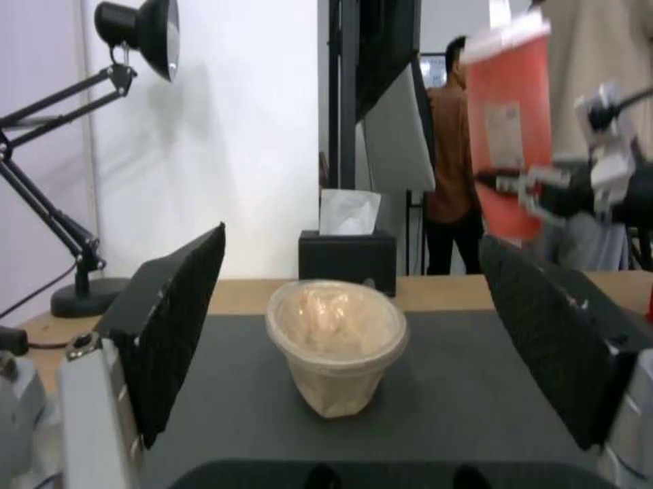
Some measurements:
> does the camera sit more than 0.82 meters from the point at (410, 162)
Yep
> Give me the direct distance from the point at (434, 373) to the point at (326, 332). In m, please.
Approximately 0.140 meters.
> What depth does the camera see the point at (501, 449) at? In m, please.
Around 0.283 meters.
> Which has the larger depth value, the point at (474, 344) or the point at (418, 182)?
The point at (418, 182) sits farther back.
> Depth to the point at (434, 373), please. In m, please.
Somewhere near 0.399 meters.
> Distance of the point at (430, 359) from the lens? In m, please.
Depth: 0.430 meters.
> Measure how far the point at (501, 449) and the point at (474, 344) are from each other. In m, please.
About 0.196 meters.
> Give me the range from the camera to the point at (326, 332). In m, please.
Close to 0.431 meters.
